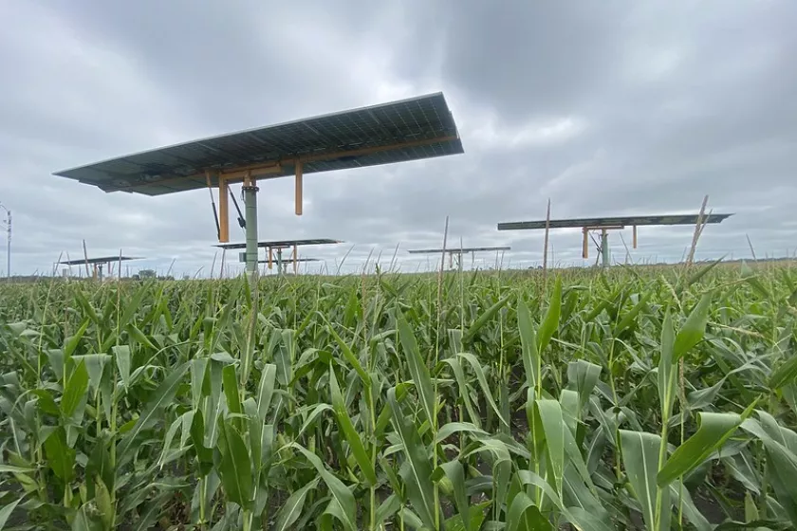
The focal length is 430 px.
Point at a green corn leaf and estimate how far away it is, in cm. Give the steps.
Location: (351, 431)
Opposite edges: (329, 370), (373, 485)
Apparent size = √((373 − 329)² + (485 − 370)²) = 123 px
Real size ≈ 58.7 cm
Distance from the camera = focal length × real size ÷ apparent size = 430 × 58.7 ÷ 123 = 205.2 cm
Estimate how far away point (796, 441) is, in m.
2.01
